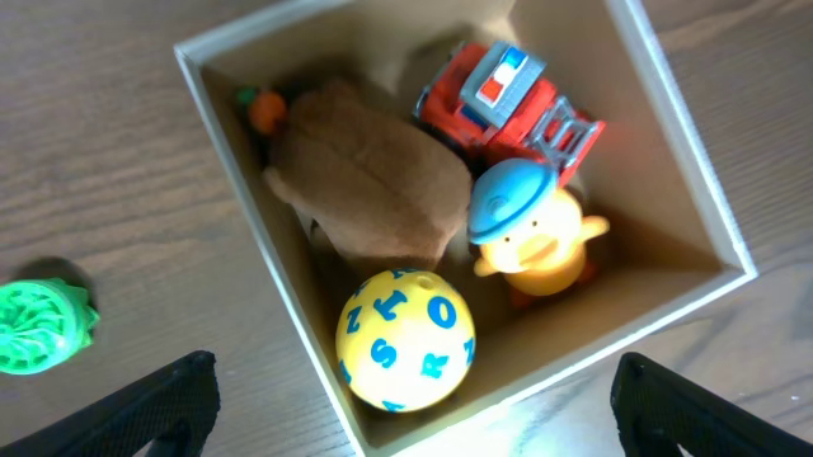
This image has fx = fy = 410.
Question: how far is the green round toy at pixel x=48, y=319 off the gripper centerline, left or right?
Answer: 20.0 cm to the left

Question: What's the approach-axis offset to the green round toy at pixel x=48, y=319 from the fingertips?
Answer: 11.0 cm

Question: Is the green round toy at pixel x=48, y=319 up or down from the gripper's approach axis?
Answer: down

